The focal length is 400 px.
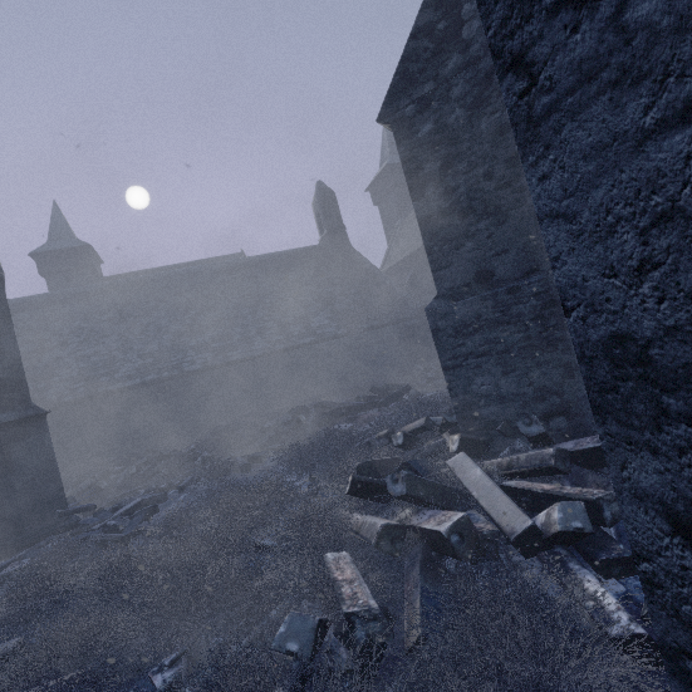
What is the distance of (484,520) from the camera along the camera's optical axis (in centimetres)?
327

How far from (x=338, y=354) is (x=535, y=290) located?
47.7ft

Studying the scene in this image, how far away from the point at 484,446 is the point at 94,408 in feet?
51.1

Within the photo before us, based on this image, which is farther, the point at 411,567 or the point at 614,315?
the point at 411,567

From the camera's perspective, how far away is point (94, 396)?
598 inches

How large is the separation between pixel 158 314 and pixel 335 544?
61.2 feet

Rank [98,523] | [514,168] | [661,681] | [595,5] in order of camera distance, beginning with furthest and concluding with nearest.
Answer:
[98,523]
[514,168]
[661,681]
[595,5]

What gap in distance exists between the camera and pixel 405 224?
3133cm

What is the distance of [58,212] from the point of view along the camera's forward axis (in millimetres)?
32140

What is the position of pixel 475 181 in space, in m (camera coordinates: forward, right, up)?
(4.75, 1.48, 1.89)

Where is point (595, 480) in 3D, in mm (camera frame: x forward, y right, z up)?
(3656, 2190, -1186)

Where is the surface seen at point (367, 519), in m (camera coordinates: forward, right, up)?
(3.48, 0.18, -1.50)

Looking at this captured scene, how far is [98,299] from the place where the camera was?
20616 mm

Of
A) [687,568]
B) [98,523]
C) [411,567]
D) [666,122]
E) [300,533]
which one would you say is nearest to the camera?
[666,122]

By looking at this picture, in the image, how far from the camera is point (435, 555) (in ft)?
10.1

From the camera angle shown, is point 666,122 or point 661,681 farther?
point 661,681

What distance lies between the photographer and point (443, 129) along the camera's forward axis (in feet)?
16.0

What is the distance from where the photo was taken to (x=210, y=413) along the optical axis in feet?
54.8

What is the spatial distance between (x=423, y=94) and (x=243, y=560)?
5.55 metres

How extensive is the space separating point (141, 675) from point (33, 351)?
62.9ft

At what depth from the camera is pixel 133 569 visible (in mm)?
4163

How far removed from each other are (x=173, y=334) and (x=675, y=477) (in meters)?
19.3

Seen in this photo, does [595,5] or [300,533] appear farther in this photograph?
[300,533]
